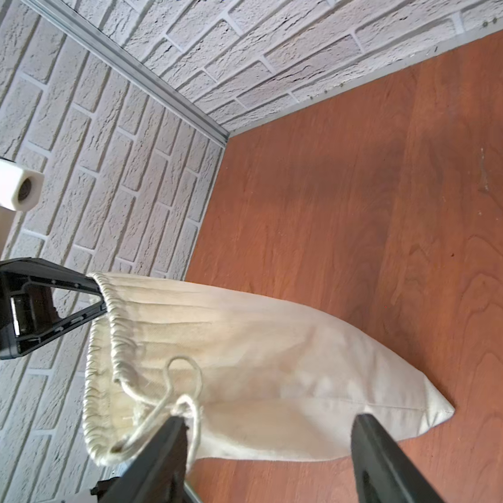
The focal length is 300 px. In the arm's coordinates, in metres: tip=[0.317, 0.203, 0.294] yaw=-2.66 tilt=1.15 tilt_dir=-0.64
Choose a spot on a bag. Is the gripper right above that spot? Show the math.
Bag: at (282, 372)
Where the gripper would land: (487, 439)
Offset right in the picture ≈ -0.066 m
Offset up in the picture ≈ 0.036 m
Picture right, in the arm's axes = (cos(yaw), sin(yaw)) = (cos(-2.66), sin(-2.66)) = (-0.886, -0.463)
Picture up, in the arm's axes = (-sin(yaw), cos(yaw)) = (0.463, -0.886)
Move = offset right × picture right + offset up × picture up = -0.066 × (-0.886, -0.463) + 0.036 × (0.463, -0.886) = (0.075, -0.001) m
New position = tip + move = (0.317, 0.203) + (0.075, -0.001) = (0.392, 0.202) m
Distance to move = √(0.075² + (-0.001)²) = 0.075 m
Lined up (within 0.02 m)? 0.075 ≥ 0.02, so no
